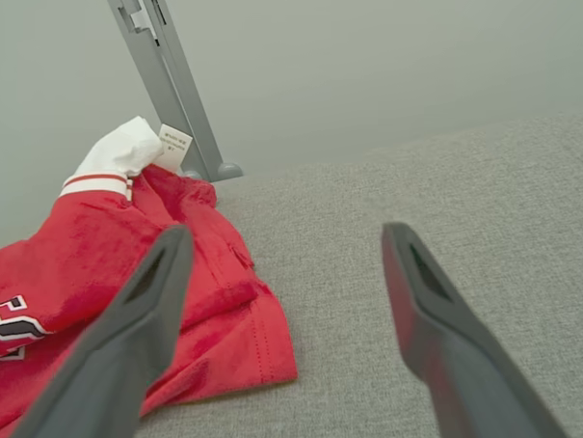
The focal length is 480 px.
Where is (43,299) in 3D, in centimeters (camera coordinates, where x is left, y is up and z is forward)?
(13.8, -4.5, 25.9)

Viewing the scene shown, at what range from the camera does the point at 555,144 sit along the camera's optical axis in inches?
14.52

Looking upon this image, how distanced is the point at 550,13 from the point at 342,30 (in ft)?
0.88

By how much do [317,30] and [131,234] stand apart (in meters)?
0.46

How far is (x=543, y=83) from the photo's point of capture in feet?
2.19

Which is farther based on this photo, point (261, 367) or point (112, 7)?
point (112, 7)

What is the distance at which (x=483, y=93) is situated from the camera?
0.68m

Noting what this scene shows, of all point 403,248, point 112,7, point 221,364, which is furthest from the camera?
point 112,7

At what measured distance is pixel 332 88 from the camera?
684mm

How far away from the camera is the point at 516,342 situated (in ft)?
0.75

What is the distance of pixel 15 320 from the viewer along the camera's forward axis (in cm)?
25.1

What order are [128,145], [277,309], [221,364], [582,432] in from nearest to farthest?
[582,432] → [221,364] → [277,309] → [128,145]

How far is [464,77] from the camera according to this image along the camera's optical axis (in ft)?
2.19

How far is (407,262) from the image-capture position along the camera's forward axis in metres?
0.10

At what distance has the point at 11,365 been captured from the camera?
25.8 centimetres

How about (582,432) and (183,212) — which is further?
(183,212)

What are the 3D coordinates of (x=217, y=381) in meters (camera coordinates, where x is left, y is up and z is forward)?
(0.037, -0.081, 0.236)

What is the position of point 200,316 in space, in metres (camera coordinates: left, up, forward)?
(0.050, -0.054, 0.263)

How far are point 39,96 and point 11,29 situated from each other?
0.10 m

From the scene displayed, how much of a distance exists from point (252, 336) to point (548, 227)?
0.611 feet

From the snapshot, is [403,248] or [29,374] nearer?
[403,248]

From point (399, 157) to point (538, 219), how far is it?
140 millimetres

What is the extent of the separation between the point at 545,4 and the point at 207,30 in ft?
1.46
